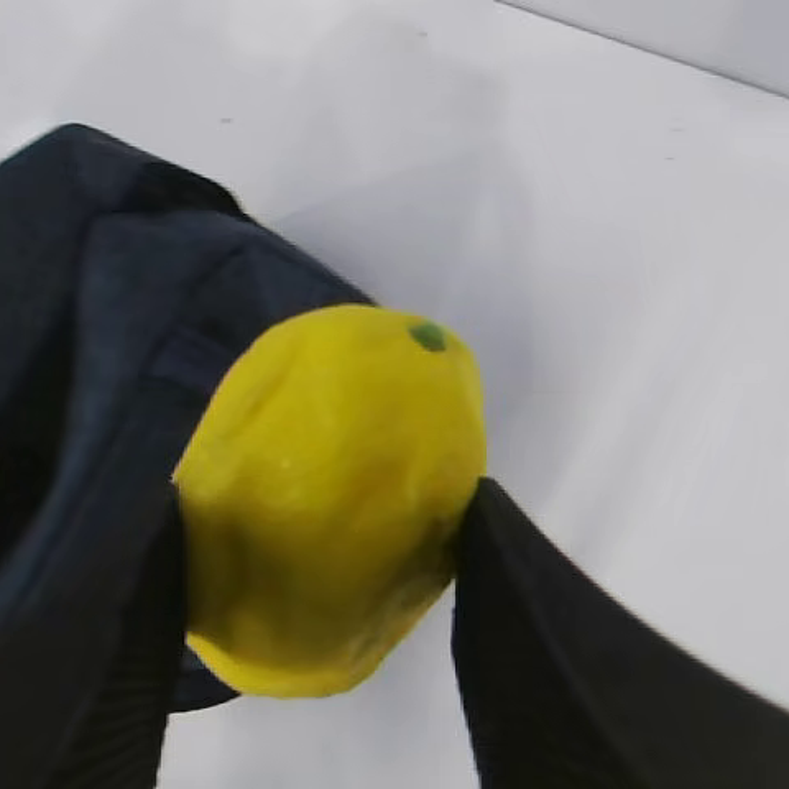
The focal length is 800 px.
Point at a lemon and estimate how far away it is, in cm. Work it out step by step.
Location: (337, 495)
Edge pixels: (258, 695), (381, 308)
Size in the image = √((381 − 258)² + (695 − 308)²) = 406 px
Actual size ≈ 6.0 cm
Depth = focal length × actual size / size in the image = 800 × 6.0 / 406 = 11.8 cm
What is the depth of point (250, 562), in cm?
11.2
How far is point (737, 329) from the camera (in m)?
0.37
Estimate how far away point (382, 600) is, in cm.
11.4
